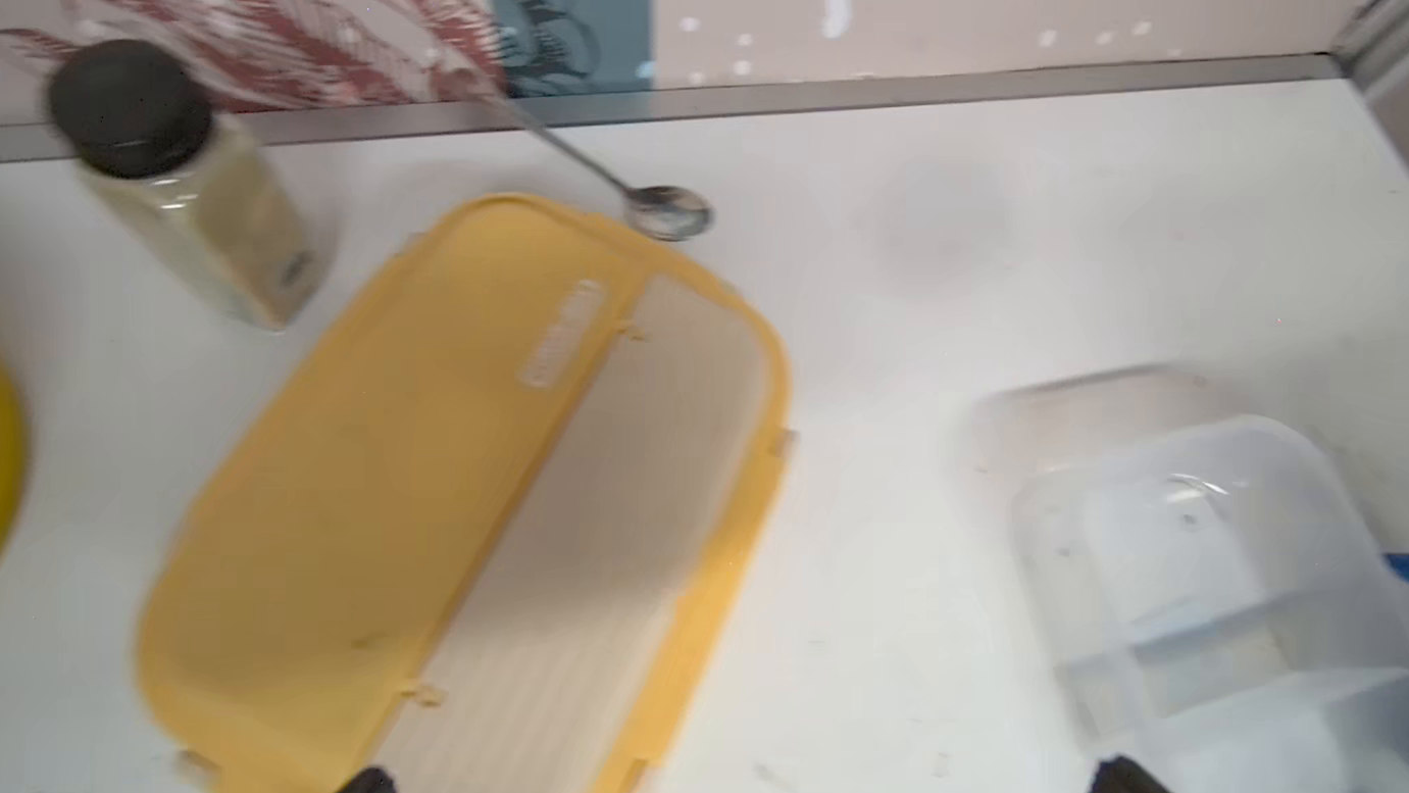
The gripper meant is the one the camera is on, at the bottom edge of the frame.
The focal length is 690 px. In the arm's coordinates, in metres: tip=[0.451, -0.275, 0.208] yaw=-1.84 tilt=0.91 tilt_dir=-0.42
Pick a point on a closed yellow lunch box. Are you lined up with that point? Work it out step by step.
Closed yellow lunch box: at (463, 535)
Spot straight below the gripper: (661, 764)
Gap right in the picture ≈ -0.063 m
Gap up in the picture ≈ 0.057 m
Picture right, in the arm's axes = (cos(yaw), sin(yaw)) = (cos(-1.84), sin(-1.84)) = (-0.266, -0.964)
Picture up, in the arm's axes = (-sin(yaw), cos(yaw)) = (0.964, -0.266)
Move = gap right × picture right + gap up × picture up = -0.063 × (-0.266, -0.964) + 0.057 × (0.964, -0.266) = (0.072, 0.046) m
Target = tip + move = (0.451, -0.275) + (0.072, 0.046) = (0.523, -0.229) m
Distance to move = √(0.072² + 0.046²) = 0.085 m
Lined up (within 0.02 m)? 0.085 ≥ 0.02, so no
